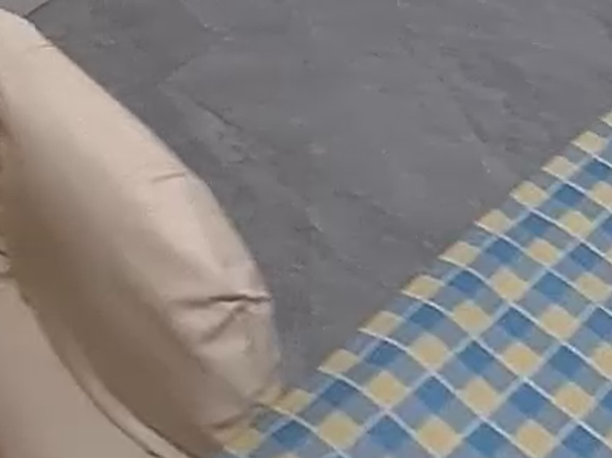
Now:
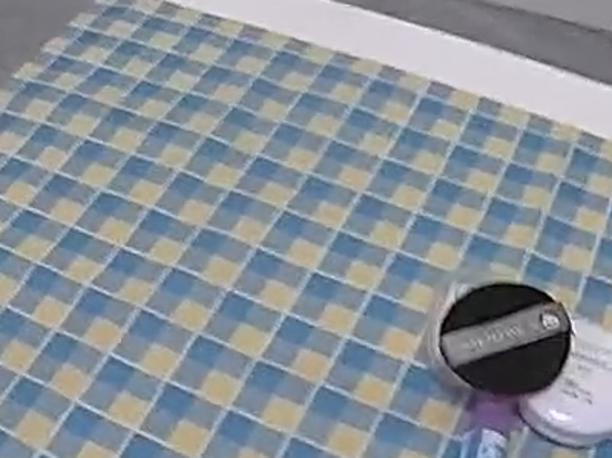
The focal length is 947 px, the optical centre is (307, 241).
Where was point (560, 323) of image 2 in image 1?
out of view
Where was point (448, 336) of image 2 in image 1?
out of view
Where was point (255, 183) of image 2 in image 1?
out of view
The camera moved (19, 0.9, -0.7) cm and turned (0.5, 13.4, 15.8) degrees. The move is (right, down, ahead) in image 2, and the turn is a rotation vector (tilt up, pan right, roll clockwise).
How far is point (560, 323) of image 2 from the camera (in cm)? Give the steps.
In image 1: out of view, so can't triangulate
Depth ≈ 37.9 cm
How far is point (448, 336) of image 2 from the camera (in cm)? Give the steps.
In image 1: out of view, so can't triangulate
Depth ≈ 37.7 cm
